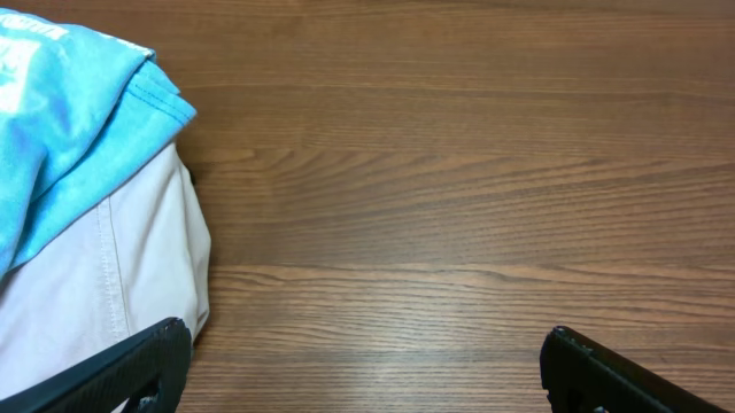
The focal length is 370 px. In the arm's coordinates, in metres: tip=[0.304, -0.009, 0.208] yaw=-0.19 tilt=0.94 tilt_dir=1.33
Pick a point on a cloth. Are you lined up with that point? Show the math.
Cloth: pixel (95, 110)
Going straight down, the gripper lands at: (347, 382)
Gap right in the picture ~ -0.176 m
Gap up in the picture ~ 0.156 m
Picture right, in the arm's axes = (cos(yaw), sin(yaw)) = (cos(-0.19), sin(-0.19)) = (0.982, -0.189)
Picture up, in the arm's axes = (-sin(yaw), cos(yaw)) = (0.189, 0.982)
Move = gap right * picture right + gap up * picture up = -0.176 * (0.982, -0.189) + 0.156 * (0.189, 0.982) = (-0.143, 0.186) m
New position = tip + move = (0.304, -0.009) + (-0.143, 0.186) = (0.161, 0.177) m
Distance to move = sqrt((-0.143)**2 + 0.186**2) = 0.235 m
Lined up (within 0.02 m)? 0.235 >= 0.02, so no
